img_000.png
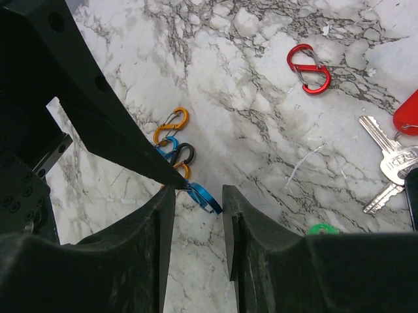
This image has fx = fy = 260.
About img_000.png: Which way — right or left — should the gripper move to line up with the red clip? right
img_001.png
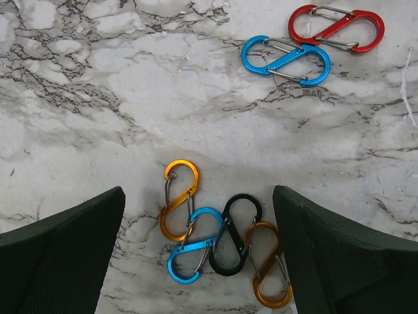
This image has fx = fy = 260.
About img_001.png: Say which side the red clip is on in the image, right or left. right
